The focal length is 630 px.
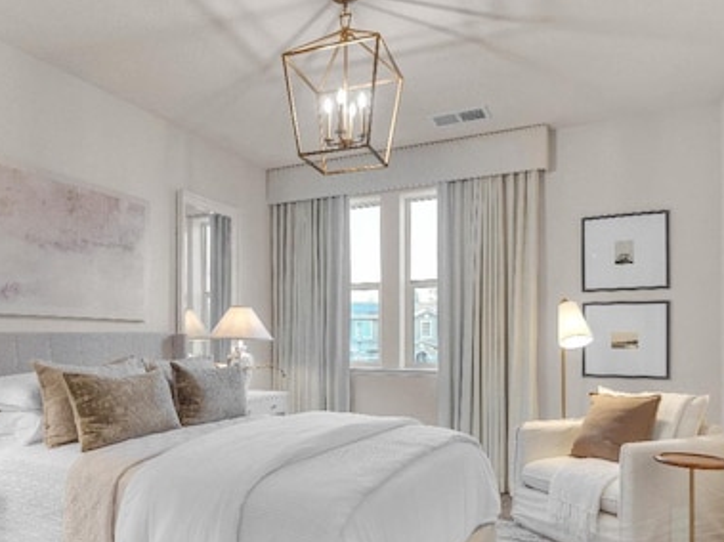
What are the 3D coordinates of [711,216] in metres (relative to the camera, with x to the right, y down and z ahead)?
(2.34, -0.35, 4.57)

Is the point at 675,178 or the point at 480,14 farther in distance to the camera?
the point at 675,178

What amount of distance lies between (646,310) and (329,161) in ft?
9.04

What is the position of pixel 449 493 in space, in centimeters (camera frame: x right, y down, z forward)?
(35, 90, 252)

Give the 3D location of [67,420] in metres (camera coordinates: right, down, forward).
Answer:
(-1.30, 0.66, 2.62)

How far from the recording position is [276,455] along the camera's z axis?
85.6 inches

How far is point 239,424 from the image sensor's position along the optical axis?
117 inches

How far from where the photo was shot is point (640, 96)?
445cm

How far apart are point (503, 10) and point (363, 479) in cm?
237

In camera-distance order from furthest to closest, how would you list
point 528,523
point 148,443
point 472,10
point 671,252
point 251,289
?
1. point 251,289
2. point 671,252
3. point 528,523
4. point 472,10
5. point 148,443

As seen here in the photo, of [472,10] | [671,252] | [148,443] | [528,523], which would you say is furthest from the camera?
[671,252]

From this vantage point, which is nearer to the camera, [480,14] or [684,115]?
[480,14]

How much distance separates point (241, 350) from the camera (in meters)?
4.75

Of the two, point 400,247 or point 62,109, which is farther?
point 400,247

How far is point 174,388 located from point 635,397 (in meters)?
2.68

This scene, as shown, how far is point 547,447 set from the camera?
3.94 m

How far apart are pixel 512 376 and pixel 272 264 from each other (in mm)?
2379

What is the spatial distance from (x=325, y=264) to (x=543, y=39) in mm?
2710

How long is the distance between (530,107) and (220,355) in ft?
9.73

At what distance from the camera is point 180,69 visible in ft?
12.2

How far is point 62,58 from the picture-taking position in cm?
349

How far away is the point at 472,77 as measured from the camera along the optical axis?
13.3ft

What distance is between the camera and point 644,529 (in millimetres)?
3247
